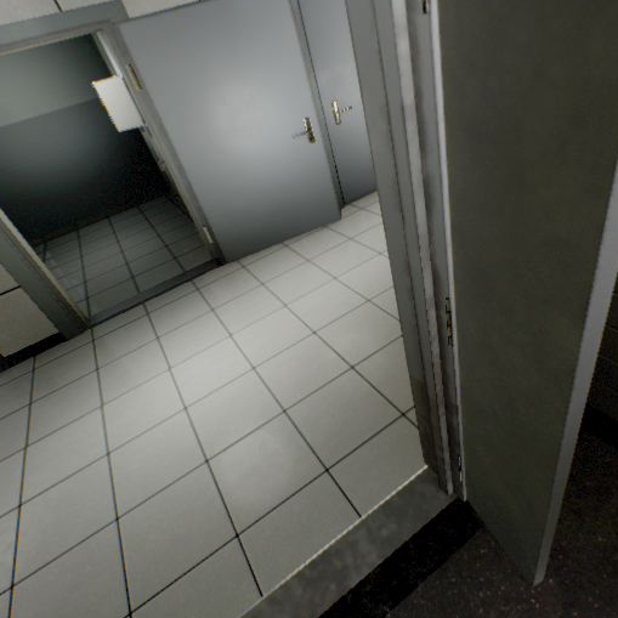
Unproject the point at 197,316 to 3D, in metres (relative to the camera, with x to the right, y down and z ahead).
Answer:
(-0.96, 0.07, 3.50)

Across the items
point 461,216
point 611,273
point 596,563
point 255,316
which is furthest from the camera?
point 255,316

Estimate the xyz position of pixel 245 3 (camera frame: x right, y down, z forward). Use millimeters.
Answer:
(-476, -2376, 3144)

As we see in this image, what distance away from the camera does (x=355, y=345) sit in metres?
2.61

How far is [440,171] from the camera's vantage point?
0.82 metres

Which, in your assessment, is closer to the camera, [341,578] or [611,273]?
[611,273]

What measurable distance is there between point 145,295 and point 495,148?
3908 millimetres

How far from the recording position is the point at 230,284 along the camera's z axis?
3.81 metres

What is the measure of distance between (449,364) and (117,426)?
2.32 meters

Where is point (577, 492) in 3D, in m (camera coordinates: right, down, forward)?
(1.11, 0.76, 1.50)

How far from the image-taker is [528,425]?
0.90 meters

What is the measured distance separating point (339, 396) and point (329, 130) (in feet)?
9.91

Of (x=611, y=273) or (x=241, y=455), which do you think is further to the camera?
(x=241, y=455)

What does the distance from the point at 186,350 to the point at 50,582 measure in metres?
1.58

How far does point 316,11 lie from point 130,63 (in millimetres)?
1719

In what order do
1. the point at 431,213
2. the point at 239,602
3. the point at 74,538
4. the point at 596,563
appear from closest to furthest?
the point at 431,213
the point at 596,563
the point at 239,602
the point at 74,538

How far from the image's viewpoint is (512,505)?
1.18 metres

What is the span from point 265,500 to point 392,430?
73 cm

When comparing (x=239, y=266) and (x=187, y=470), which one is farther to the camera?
(x=239, y=266)

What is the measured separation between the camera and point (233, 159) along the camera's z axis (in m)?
3.66

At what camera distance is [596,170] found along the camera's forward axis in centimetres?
50

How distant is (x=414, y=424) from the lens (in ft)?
6.53

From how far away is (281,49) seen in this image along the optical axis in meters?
3.36
